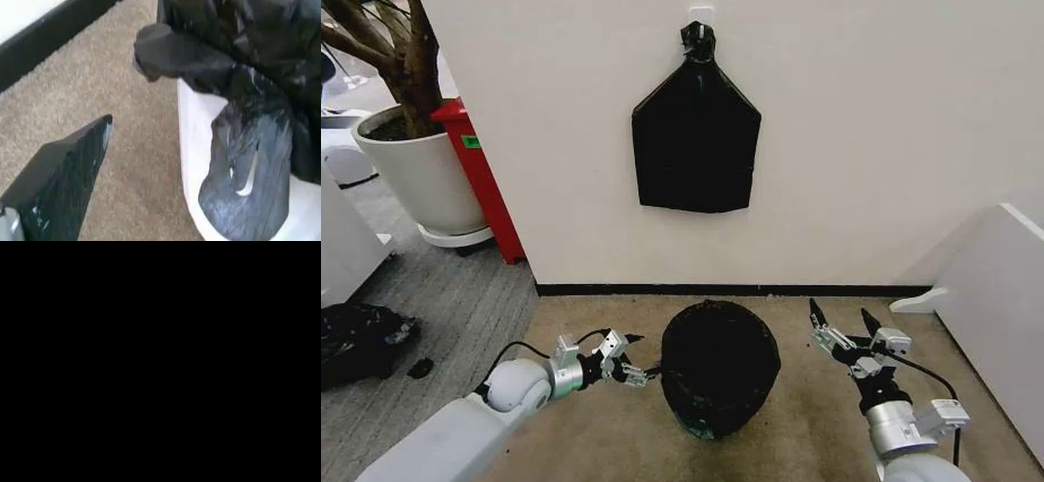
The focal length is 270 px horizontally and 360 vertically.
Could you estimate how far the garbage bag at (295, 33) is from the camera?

0.096 m

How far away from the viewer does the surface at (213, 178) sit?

0.144 m

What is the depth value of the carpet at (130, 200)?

0.358 m

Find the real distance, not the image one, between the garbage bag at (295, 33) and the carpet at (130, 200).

0.294 m

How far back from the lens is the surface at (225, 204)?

0.136 m

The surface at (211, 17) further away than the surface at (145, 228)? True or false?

false

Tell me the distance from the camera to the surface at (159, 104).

0.437 m

